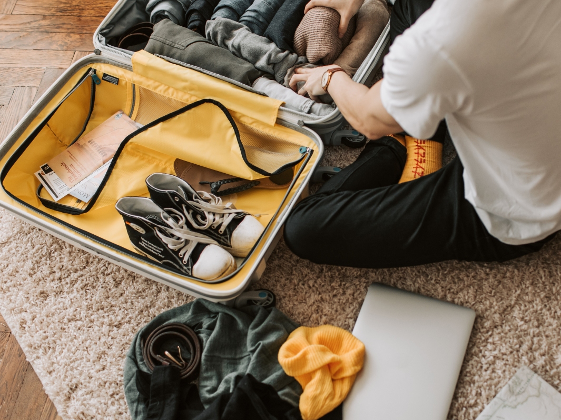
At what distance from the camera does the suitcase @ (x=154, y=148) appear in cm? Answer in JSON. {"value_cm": 120.5}
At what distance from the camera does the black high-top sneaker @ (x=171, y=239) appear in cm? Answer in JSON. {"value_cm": 108.4}
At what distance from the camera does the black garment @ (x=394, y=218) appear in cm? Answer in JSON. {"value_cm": 104.0}
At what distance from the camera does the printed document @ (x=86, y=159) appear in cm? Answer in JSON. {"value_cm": 123.9}
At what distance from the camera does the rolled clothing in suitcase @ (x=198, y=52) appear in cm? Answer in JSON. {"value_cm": 123.7}
